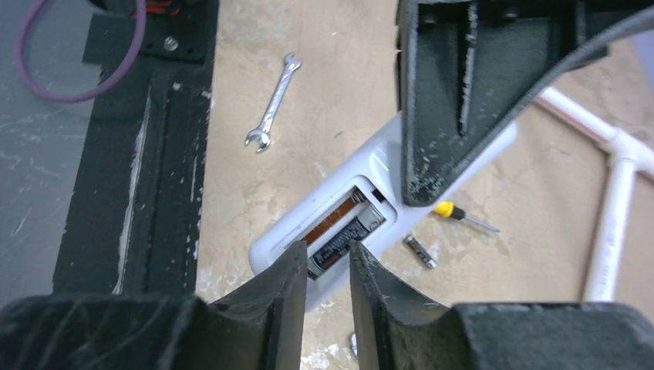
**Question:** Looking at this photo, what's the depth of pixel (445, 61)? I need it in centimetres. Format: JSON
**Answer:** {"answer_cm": 13.1}

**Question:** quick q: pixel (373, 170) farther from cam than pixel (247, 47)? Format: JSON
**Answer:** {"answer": false}

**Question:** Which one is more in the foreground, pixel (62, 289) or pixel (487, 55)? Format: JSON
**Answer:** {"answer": "pixel (487, 55)"}

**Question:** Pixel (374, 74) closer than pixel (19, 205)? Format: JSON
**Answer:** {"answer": false}

